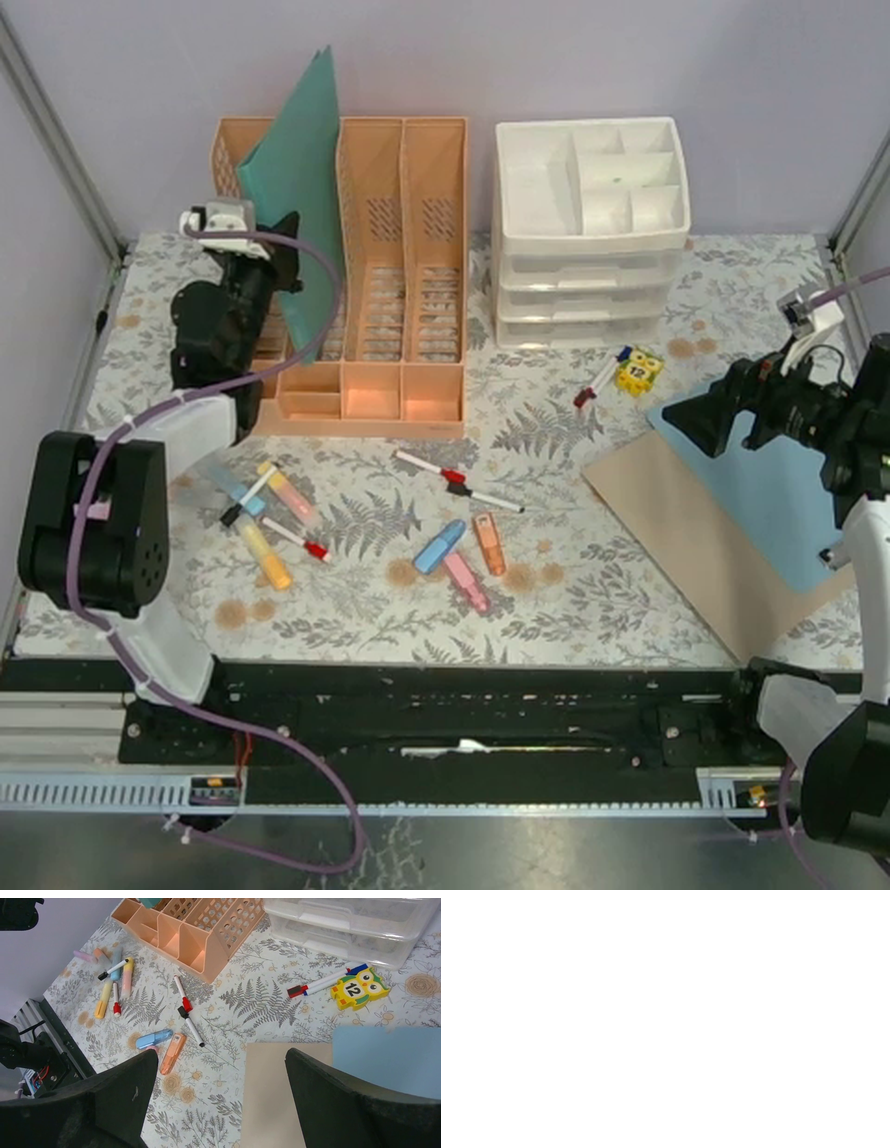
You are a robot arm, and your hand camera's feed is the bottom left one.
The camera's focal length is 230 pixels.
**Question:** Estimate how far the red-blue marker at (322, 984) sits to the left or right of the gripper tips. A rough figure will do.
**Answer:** 7 inches to the right.

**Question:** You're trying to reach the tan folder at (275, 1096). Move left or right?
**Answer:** Right.

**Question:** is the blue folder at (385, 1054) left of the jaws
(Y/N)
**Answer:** N.

